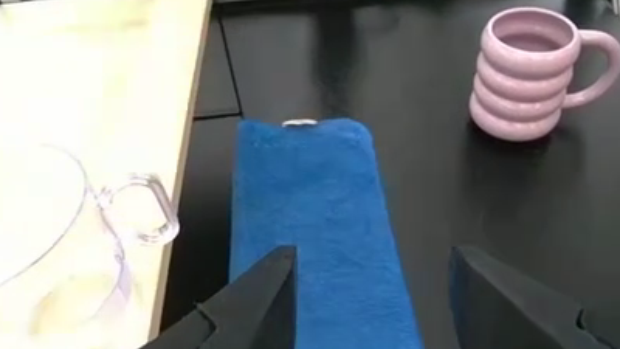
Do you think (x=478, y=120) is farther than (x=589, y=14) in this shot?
No

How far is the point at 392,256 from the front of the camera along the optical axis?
0.42 m

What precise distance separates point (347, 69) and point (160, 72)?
0.28 m

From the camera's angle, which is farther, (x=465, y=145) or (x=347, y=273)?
(x=465, y=145)

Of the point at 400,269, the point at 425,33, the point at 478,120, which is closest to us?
the point at 400,269

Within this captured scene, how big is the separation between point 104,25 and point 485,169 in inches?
14.52

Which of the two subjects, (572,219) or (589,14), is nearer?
(572,219)

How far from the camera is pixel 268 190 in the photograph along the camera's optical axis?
0.48 m

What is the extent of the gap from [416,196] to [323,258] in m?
0.11

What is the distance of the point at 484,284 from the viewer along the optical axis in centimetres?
8.5

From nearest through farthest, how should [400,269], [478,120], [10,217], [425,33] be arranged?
[10,217] → [400,269] → [478,120] → [425,33]

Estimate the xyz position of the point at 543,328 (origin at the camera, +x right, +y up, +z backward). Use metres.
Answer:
(0.032, -0.021, -0.067)

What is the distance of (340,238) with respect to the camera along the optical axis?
43.4 cm

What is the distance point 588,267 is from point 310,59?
0.39 m

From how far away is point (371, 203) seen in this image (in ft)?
1.50

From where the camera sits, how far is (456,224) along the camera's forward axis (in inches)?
17.24

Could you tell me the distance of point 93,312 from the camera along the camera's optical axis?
0.20 metres

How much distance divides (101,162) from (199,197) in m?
0.18

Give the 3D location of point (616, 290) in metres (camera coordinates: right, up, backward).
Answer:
(0.240, -0.091, -0.380)

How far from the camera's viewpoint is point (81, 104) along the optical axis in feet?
1.18

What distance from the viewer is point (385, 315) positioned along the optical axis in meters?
0.38

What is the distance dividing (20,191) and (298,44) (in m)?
0.49

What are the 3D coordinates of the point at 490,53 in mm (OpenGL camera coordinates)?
(163, 109, -449)
